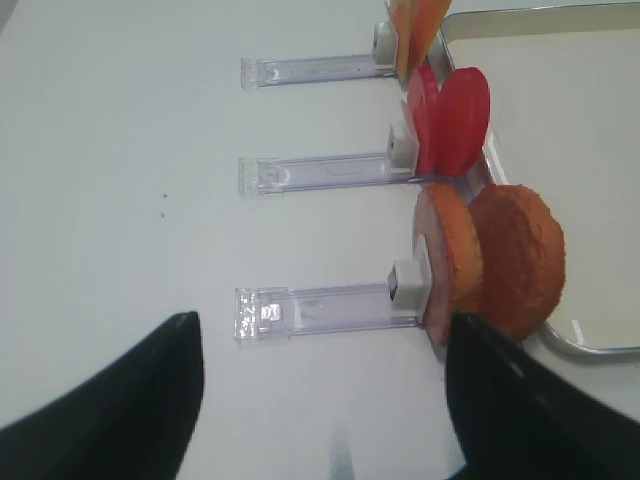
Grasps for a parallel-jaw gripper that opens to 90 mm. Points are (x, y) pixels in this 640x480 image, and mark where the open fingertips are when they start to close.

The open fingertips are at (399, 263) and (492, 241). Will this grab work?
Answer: Yes

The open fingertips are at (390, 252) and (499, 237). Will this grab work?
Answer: Yes

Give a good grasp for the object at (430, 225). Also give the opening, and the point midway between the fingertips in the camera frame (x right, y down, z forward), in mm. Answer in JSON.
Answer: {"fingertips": [[402, 245], [489, 249]], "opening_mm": 50, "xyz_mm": [73, 18, 288]}

